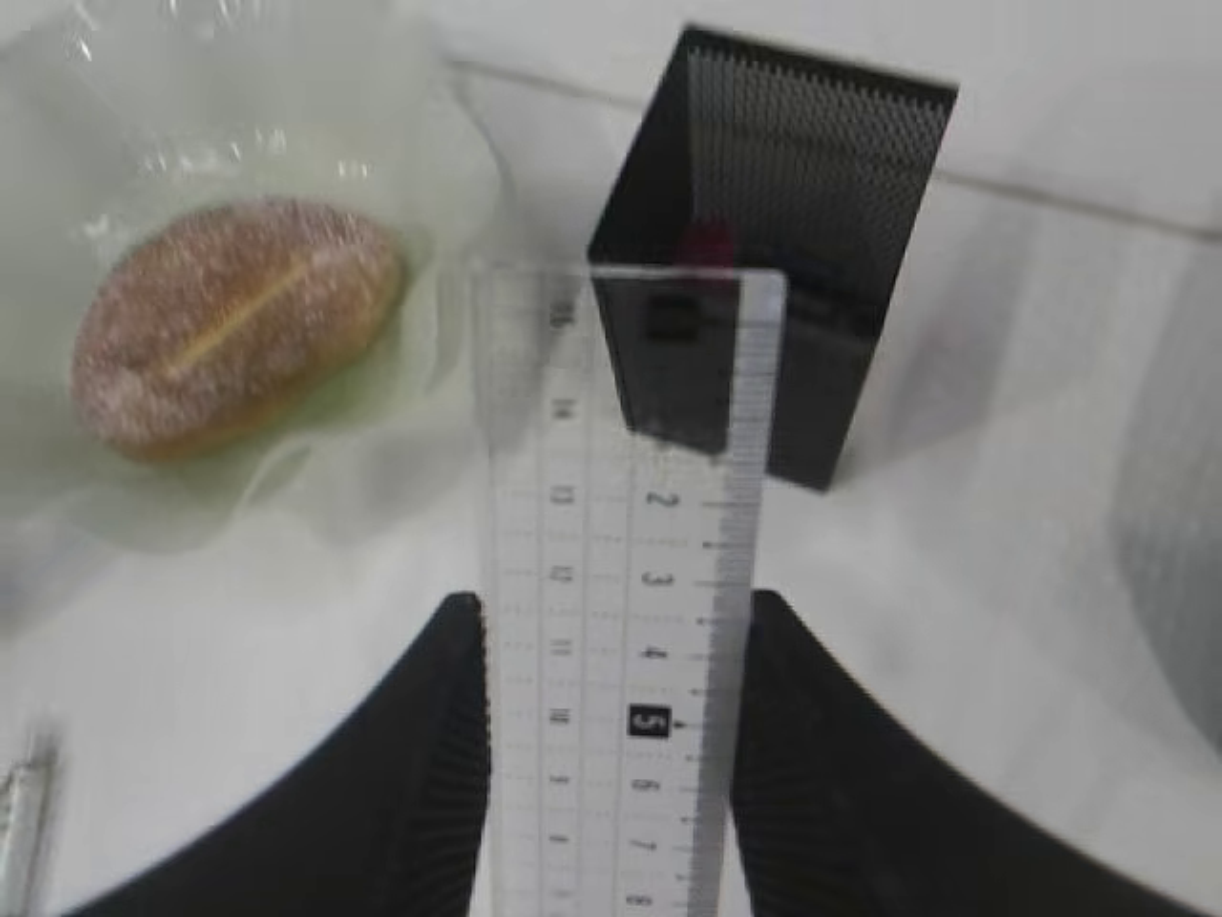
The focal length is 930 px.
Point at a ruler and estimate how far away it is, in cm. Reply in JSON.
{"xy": [621, 533], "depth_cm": 9.9}
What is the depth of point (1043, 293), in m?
0.33
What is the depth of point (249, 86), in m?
0.37
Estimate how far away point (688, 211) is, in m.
0.29
